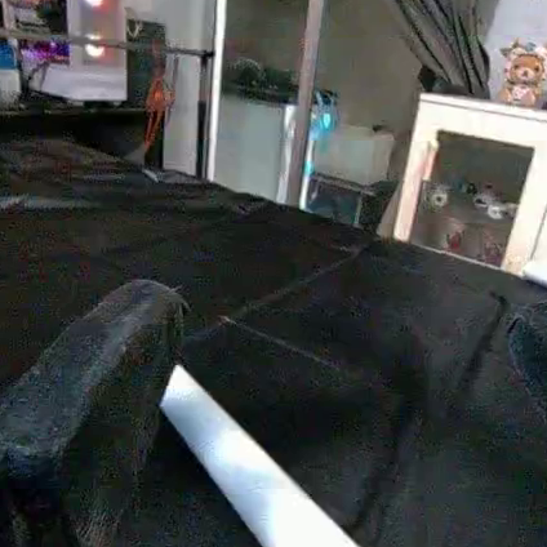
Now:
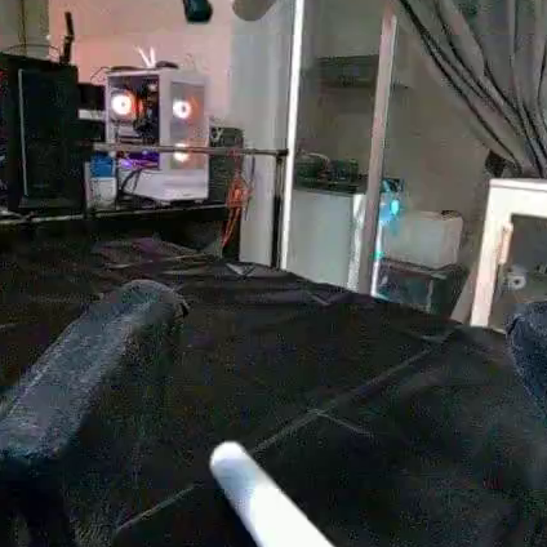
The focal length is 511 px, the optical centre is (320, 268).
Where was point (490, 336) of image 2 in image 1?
[407, 249]
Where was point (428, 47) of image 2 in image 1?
out of view
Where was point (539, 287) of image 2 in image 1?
[460, 205]
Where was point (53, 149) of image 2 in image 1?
out of view
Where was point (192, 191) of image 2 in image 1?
[109, 91]
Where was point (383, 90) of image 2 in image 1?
out of view
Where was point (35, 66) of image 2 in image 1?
out of view
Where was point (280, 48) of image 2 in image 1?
out of view
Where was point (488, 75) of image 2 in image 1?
out of view
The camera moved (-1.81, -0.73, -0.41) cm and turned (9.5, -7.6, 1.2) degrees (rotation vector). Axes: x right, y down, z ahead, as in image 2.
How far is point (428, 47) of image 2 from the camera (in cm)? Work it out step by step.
Match in image 1: out of view, so can't triangulate
Depth by eye ≈ 153.3 cm
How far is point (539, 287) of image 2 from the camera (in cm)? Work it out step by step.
Match in image 1: (460, 205)
Lens distortion: small
Without the rotation = (460, 205) rotated by (-9.5, 7.6, -1.2) degrees = (534, 285)
Shift in x = 534 − 539 = -5 px, too small to triangulate
Depth by eye ≈ 130.1 cm
